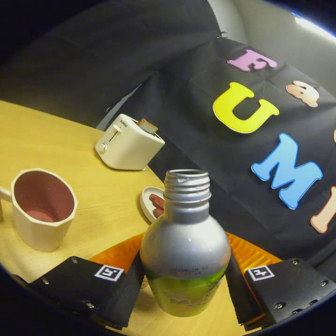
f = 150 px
the ribbed orange coaster near 249,254 depth value ... 0.083 m.
the silver bottle near 185,242 range from camera ... 0.080 m.
range to the white toaster near 129,142 ... 0.431 m.
depth to the surface at 81,181 ... 0.313 m.
distance from the surface at 209,246 to the silver bottle near 185,242 ... 0.016 m.
